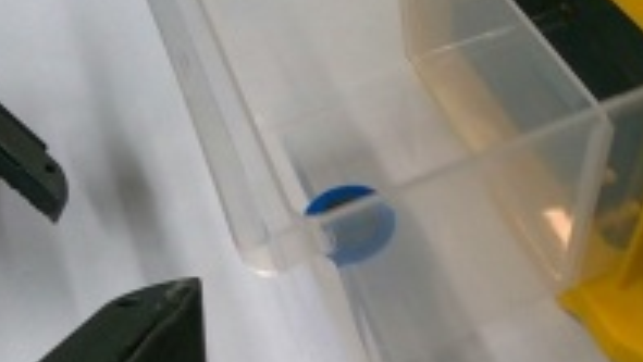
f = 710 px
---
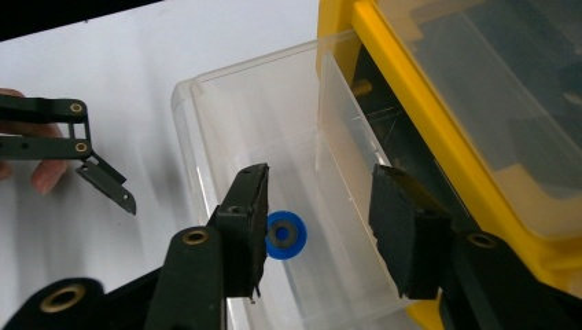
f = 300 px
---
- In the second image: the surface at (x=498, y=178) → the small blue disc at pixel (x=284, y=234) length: 11.7 centimeters
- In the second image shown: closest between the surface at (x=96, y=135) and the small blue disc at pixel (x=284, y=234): The small blue disc at pixel (x=284, y=234)
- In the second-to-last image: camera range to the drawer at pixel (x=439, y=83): 26.9 centimeters
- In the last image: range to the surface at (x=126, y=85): 26.8 centimeters
